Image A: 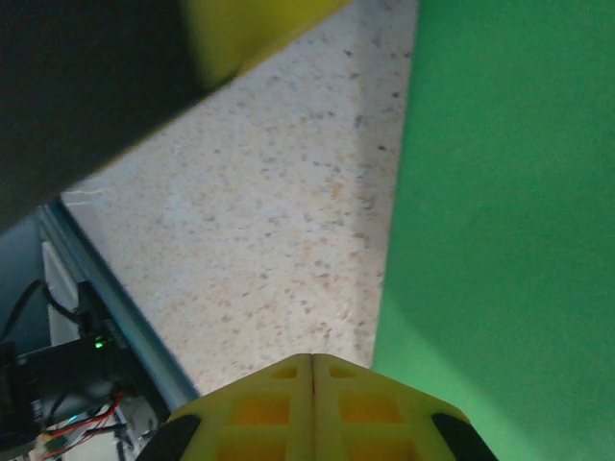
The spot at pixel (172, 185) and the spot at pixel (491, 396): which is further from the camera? I think the spot at pixel (172, 185).
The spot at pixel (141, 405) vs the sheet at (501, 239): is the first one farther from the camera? Yep.
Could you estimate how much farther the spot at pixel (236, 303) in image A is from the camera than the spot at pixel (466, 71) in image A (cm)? The spot at pixel (236, 303) in image A is 9.5 centimetres farther back.
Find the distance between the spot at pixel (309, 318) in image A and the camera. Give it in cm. It's about 15.3 centimetres away.
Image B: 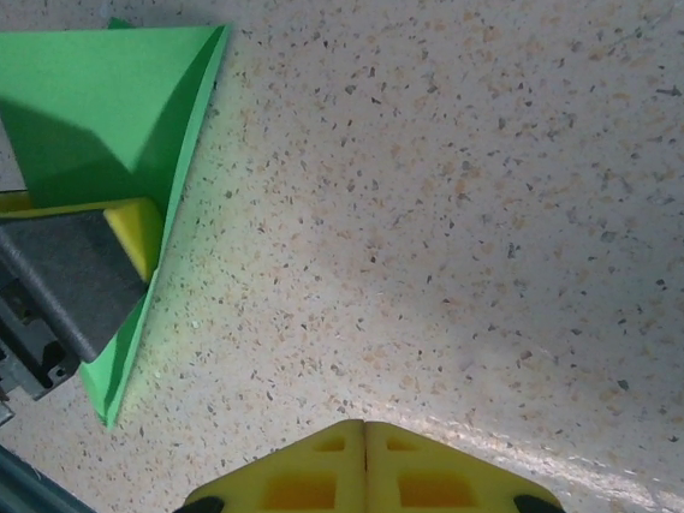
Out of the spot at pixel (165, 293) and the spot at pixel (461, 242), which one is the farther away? the spot at pixel (165, 293)
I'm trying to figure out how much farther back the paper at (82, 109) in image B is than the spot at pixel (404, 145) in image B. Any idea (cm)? It's 5.9 centimetres farther away.
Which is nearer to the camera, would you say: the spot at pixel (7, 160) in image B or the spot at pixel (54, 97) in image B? The spot at pixel (54, 97) in image B, it seems.
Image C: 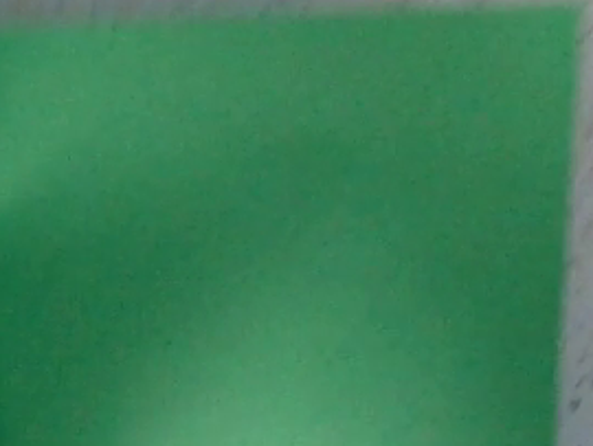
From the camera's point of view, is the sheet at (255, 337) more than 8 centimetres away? Yep.
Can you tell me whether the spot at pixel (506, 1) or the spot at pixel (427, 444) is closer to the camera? Should be the spot at pixel (427, 444).
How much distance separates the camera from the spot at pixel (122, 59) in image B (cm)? The camera is 21.0 centimetres from the spot at pixel (122, 59) in image B.
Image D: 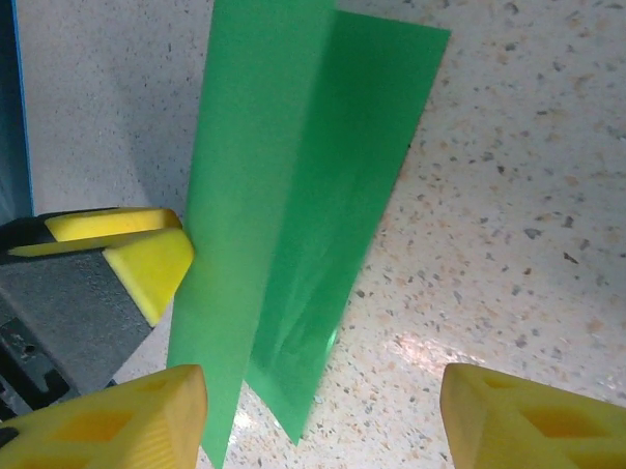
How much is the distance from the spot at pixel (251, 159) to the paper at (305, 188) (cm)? Approximately 3.9 centimetres.
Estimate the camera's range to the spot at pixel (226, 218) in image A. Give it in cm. The spot at pixel (226, 218) in image A sits about 18.7 centimetres away.
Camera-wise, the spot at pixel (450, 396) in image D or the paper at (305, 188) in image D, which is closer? The spot at pixel (450, 396) in image D sits closer.
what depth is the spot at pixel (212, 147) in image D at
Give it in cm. About 16.0 centimetres.
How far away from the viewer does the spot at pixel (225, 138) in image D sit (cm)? 15.4 centimetres or so.
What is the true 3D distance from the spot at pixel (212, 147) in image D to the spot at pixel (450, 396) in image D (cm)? Straight line: 12.2 centimetres.
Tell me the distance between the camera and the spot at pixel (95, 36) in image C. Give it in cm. Around 12.1 centimetres.
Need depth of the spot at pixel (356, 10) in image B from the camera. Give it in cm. Somewhere near 16.7 centimetres.
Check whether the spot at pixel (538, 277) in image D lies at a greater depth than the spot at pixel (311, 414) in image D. Nope.
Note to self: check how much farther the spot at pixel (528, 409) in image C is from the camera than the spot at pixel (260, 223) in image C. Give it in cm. Looks like 4.7 centimetres.
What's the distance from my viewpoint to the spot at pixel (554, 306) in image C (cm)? Maybe 19.2 centimetres.
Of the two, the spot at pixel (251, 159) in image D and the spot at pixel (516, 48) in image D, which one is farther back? The farther one is the spot at pixel (251, 159) in image D.
